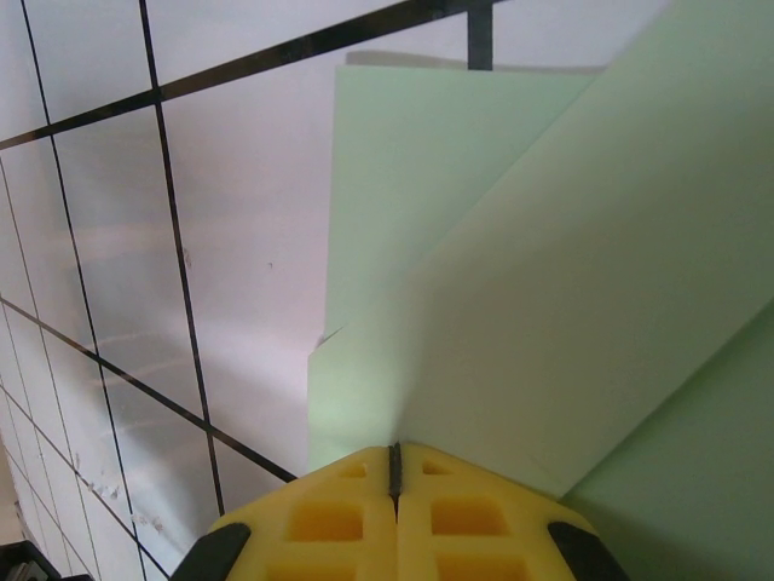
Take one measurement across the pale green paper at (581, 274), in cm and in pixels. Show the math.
True size ≈ 3.5 cm
Edges: (496, 186), (684, 380)
Size in pixels = √((684 − 496)² + (380 − 186)²) = 270 px
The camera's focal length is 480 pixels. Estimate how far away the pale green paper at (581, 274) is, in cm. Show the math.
Depth = focal length × true size ÷ size in pixels = 480 × 3.5 ÷ 270 = 6.2 cm
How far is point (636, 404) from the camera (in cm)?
6.2
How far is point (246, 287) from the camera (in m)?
0.119
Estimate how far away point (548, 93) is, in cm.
6.1
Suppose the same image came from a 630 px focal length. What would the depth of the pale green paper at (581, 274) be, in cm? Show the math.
Depth = focal length × true size ÷ size in pixels = 630 × 3.5 ÷ 270 = 8.2 cm
